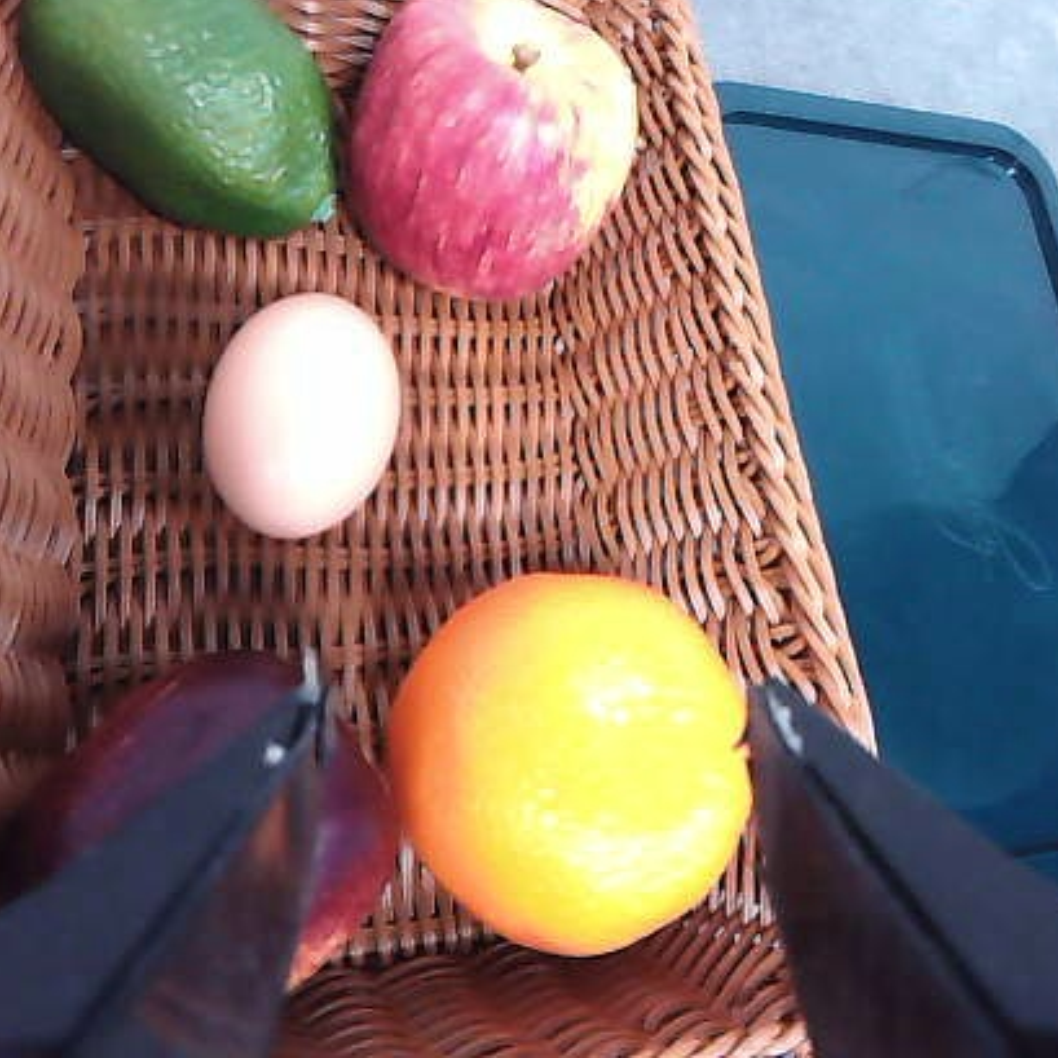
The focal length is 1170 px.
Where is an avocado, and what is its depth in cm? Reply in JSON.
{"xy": [179, 78], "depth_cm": 26.4}
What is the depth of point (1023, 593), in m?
0.378
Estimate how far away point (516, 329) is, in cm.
33.2
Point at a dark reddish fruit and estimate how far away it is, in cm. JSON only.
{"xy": [197, 715], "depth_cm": 20.8}
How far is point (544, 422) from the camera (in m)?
0.326
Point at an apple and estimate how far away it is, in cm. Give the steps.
Position in the image: (490, 135)
Endpoints: (430, 286), (545, 9)
Apparent size = √((545 − 430)² + (286 − 9)²) = 300 px
True size ≈ 7.5 cm
Depth = focal length × true size / apparent size = 1170 × 7.5 / 300 = 29.2 cm
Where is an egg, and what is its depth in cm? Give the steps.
Position in the image: (306, 415)
Endpoints: (302, 293), (302, 539)
Apparent size = 539 − 293 = 246 px
True size ≈ 5.7 cm
Depth = focal length × true size / apparent size = 1170 × 5.7 / 246 = 27.1 cm
